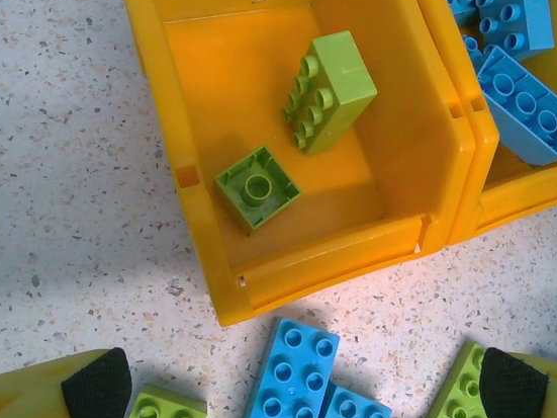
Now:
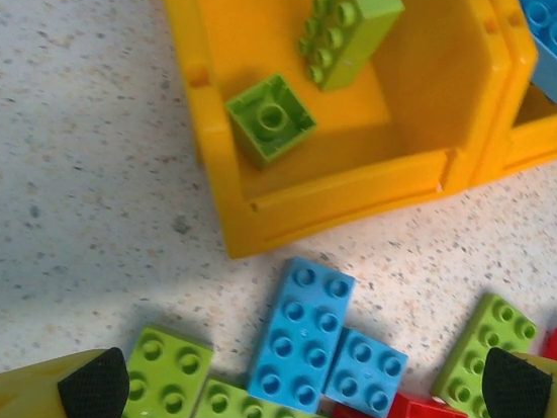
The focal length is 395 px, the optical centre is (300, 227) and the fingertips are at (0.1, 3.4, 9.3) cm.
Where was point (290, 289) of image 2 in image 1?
[278, 349]
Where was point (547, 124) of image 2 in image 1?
[516, 186]
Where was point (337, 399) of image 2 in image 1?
out of view
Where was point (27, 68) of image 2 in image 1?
[29, 144]
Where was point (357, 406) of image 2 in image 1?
out of view
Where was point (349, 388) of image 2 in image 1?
out of view
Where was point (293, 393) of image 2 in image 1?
out of view
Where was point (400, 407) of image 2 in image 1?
out of view
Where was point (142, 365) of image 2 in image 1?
out of view
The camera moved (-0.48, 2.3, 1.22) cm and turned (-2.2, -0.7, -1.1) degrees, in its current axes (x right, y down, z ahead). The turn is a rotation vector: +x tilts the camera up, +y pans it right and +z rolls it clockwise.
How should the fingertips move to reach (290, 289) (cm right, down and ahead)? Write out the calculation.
In image 1: (278, 349)
Lens distortion: small
With the camera's turn undone = (278, 349) rotated by (2.2, 0.7, 1.1) degrees = (281, 332)
Parallax in y = 332 − 289 = 43 px
Pixels from centre = 332 − 227 = 105 px
Depth = (focal length × move down − pixels from centre × move ahead) ÷ parallax = (395 × 2.3 − 105 × 1.22) ÷ 43 = (908.5 − 128.1) ÷ 43 = 780.4 ÷ 43 = 18.1 cm
Right of the camera = (x − centre x) × depth ÷ focal length = (290 − 300) × 18.1 ÷ 395 = -0.5 cm
Down from the camera = (y − centre y) × depth ÷ focal length = (289 − 227) × 18.1 ÷ 395 = 2.8 cm
Offset = (right, down, depth) − fingertips = (-0.5, 2.8, 18.1) − (0.1, 3.4, 9.3) = (-0.6, -0.6, 8.8) cm
Between the fingers? no
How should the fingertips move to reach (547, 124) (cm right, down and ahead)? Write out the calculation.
In image 1: (516, 186)
Lens distortion: small
With the camera's turn undone = (516, 186) rotated by (2.2, 0.7, 1.1) degrees = (524, 175)
Parallax in y = 175 − 124 = 51 px
Pixels from centre = 175 − 227 = -52 px
Depth = (focal length × move down − pixels from centre × move ahead) ÷ parallax = (395 × 2.3 − (-52) × 1.22) ÷ 51 = (908.5 − (-63.44)) ÷ 51 = 971.94 ÷ 51 = 19.1 cm
Right of the camera ≈ 12.2 cm
Down from the camera ≈ -5.0 cm
Offset = (right, down, depth) − fingertips = (12.2, -5.0, 19.1) − (0.1, 3.4, 9.3) = (12.1, -8.4, 9.8) cm
Between the fingers? no
